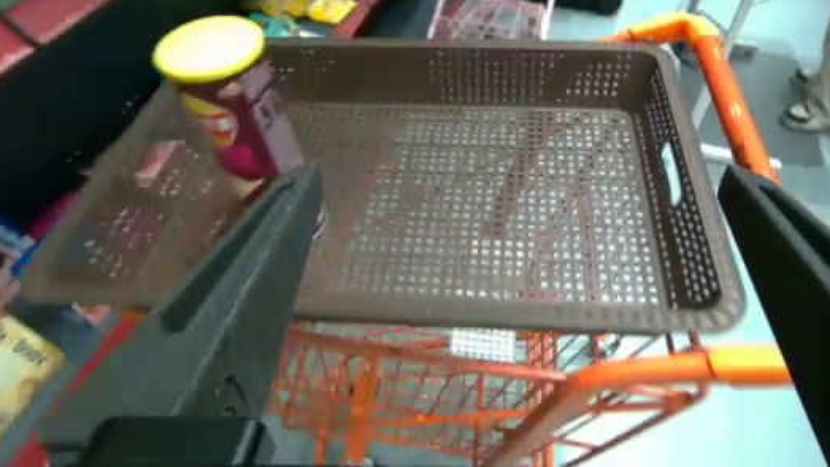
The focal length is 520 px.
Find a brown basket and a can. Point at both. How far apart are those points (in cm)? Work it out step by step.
Brown basket: pixel (507, 153), depth ≈ 56.6 cm
Can: pixel (207, 56), depth ≈ 36.0 cm
Difference in the image plane ≈ 22.2 cm
Depth difference = 56.6 − 36.0 = 20.6 cm
Total distance = √(difference in the image plane² + depth difference²) = √(22.2² + 20.6²) = 30.3 cm
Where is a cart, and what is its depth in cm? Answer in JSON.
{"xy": [565, 232], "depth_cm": 49.6}
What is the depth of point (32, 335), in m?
0.65
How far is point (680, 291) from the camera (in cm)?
42.3
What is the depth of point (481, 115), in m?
0.60
